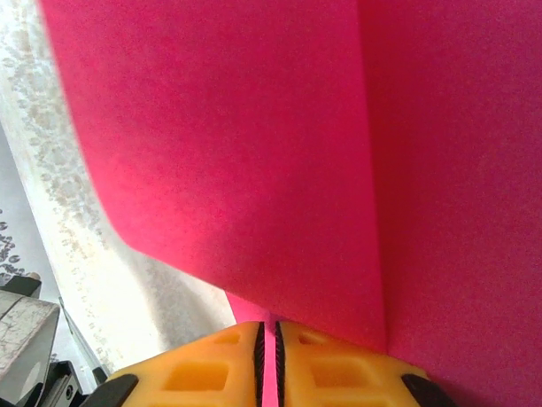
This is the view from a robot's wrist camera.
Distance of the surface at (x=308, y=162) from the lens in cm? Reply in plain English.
That's 7.0 centimeters.
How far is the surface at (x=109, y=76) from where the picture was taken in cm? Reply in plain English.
I'd estimate 13.4 centimeters.
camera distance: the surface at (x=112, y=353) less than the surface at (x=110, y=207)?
Nope
